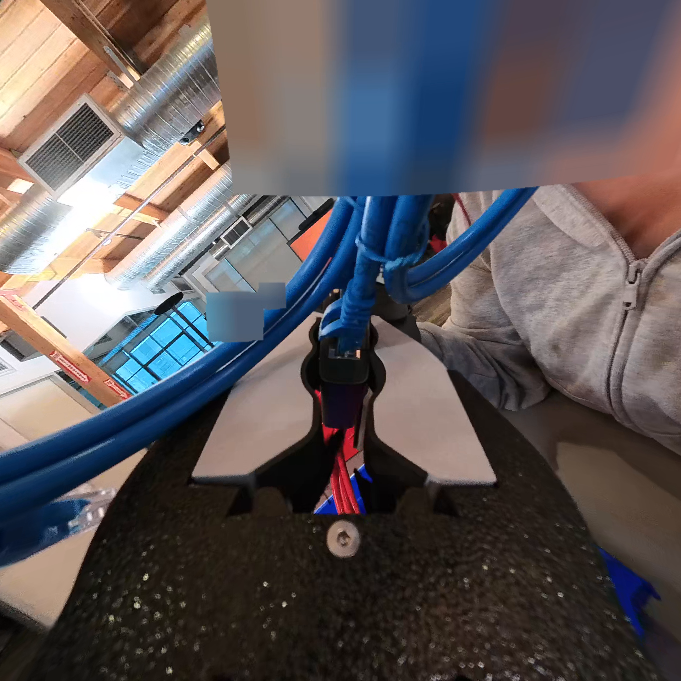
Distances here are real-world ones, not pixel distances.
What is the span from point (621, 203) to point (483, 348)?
21.9cm

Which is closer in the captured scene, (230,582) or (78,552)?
(230,582)

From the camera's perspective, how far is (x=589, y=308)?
22.8cm

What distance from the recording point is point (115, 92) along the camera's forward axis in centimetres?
263.0

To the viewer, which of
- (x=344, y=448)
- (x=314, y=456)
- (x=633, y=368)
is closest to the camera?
(x=314, y=456)

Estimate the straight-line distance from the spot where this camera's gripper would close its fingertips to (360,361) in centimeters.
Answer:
4.5

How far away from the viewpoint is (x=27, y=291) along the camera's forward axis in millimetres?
3981

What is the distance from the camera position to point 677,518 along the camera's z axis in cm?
21.7

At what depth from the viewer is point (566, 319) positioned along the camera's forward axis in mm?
254

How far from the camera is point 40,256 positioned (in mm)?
2407

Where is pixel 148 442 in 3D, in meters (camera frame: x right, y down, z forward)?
(-0.047, 0.025, 0.070)

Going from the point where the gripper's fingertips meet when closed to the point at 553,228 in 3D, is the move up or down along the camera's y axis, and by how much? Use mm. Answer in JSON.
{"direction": "up", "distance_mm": 84}

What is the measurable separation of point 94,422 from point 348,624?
0.067 metres

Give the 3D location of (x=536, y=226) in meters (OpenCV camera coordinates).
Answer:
(0.172, -0.100, 0.250)

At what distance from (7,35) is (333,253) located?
3441mm

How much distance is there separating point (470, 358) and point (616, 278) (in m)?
0.186

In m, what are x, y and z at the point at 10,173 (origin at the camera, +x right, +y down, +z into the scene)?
(-2.544, -1.282, 2.200)

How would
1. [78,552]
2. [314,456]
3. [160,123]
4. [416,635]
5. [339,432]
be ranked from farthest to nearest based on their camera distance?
[78,552] > [160,123] > [339,432] > [314,456] > [416,635]

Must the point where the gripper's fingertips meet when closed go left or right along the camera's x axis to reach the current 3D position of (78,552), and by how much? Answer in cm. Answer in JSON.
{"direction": "left", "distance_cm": 291.7}

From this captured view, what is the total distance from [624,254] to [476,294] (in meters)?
0.186

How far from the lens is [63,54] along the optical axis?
216.2 centimetres

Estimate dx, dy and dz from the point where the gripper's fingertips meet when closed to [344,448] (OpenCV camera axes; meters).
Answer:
(0.007, 0.205, 0.374)

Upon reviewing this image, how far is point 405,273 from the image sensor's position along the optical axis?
0.253 ft

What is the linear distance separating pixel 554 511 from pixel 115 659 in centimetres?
7.5

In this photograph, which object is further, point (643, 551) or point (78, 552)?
point (78, 552)

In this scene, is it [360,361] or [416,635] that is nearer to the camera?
[416,635]

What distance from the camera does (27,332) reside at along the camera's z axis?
2.943 meters
